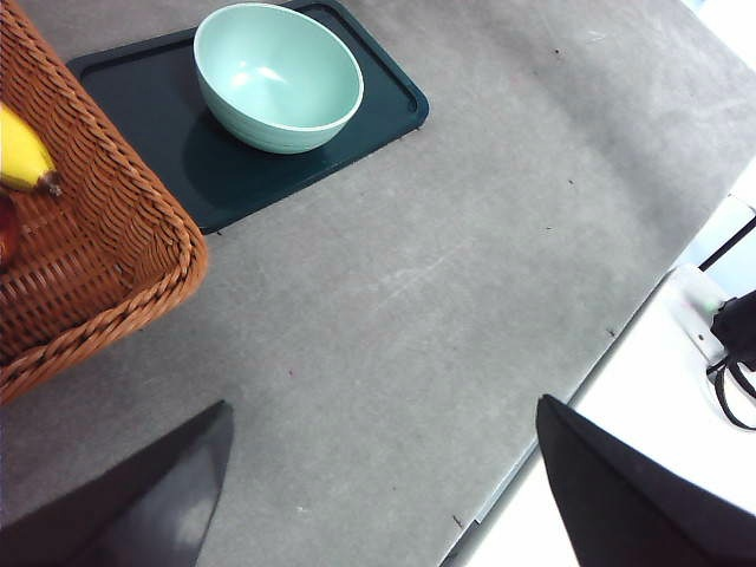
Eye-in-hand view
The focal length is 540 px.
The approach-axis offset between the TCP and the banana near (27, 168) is 19 centimetres.
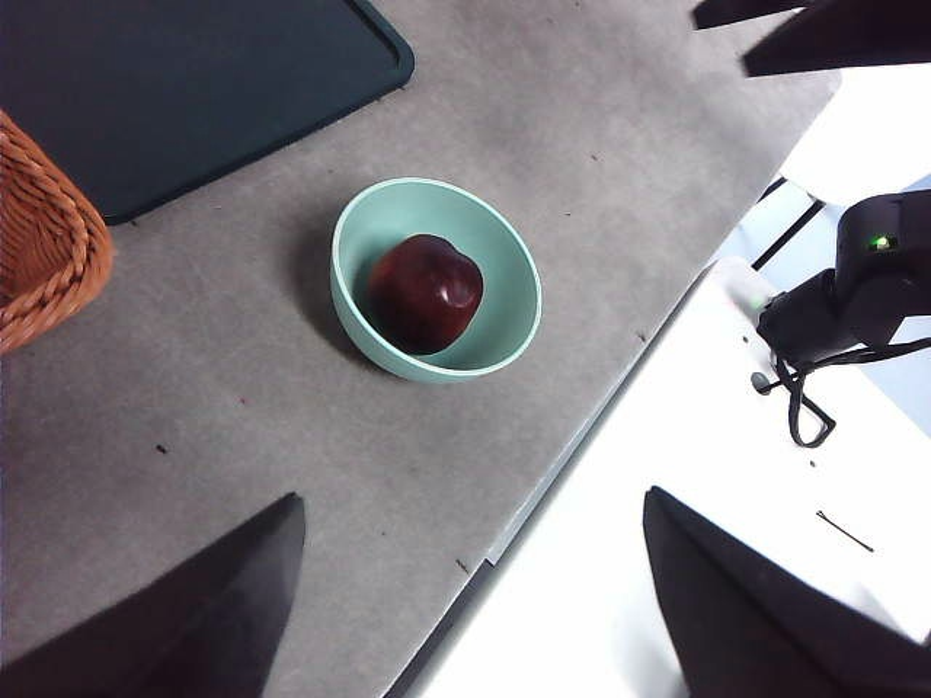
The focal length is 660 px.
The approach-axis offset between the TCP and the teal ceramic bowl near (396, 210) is 28 centimetres.
